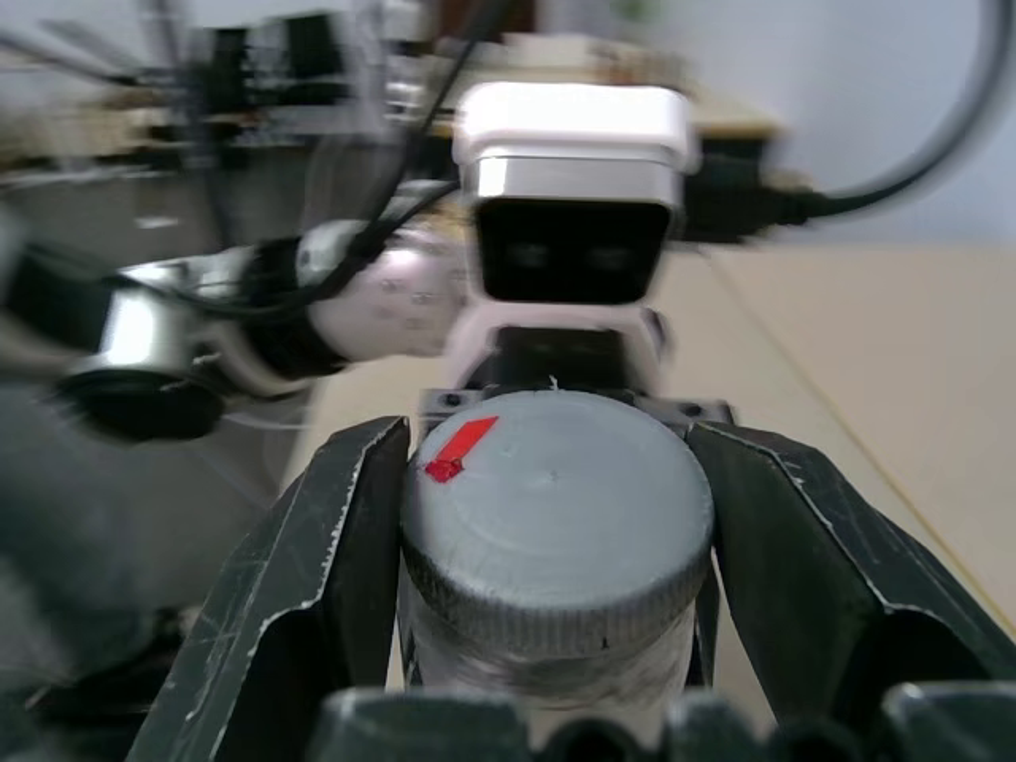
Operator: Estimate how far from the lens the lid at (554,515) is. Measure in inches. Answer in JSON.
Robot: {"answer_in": 3.4}
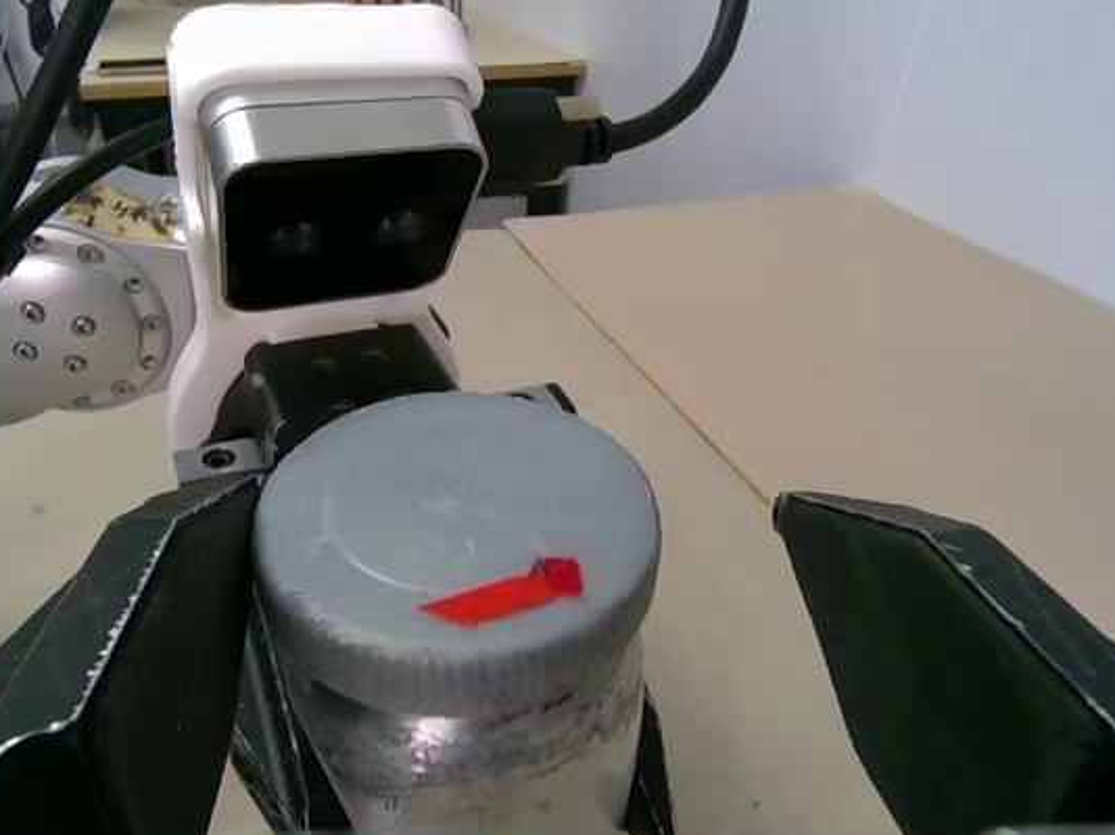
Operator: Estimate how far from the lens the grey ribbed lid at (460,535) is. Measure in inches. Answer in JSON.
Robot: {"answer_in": 3.5}
